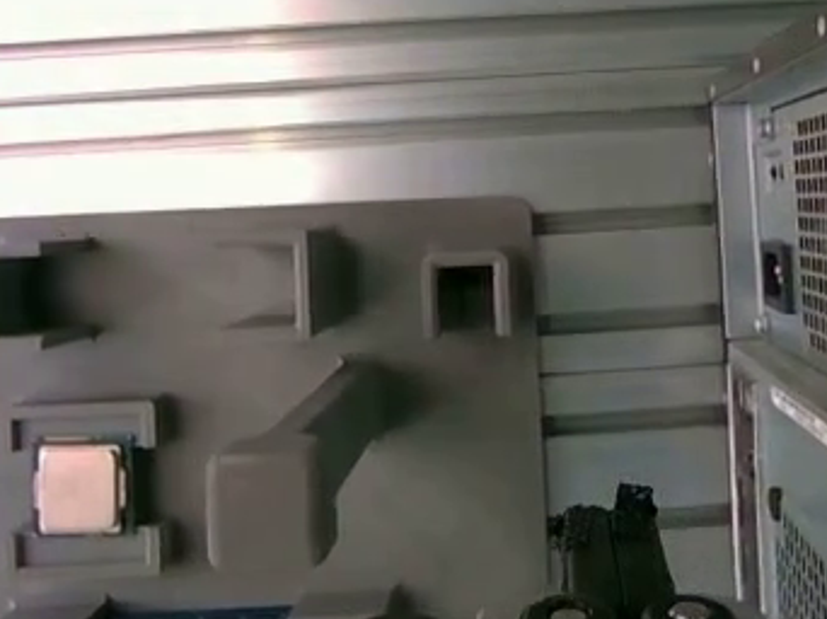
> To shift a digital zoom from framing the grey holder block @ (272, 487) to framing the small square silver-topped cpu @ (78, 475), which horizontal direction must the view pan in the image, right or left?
Left
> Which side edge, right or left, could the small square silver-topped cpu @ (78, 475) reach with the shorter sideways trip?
Left
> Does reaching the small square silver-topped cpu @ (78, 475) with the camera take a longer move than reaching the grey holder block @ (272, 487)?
Yes
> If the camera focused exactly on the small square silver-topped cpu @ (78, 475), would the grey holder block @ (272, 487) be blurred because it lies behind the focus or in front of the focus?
In front of the focus
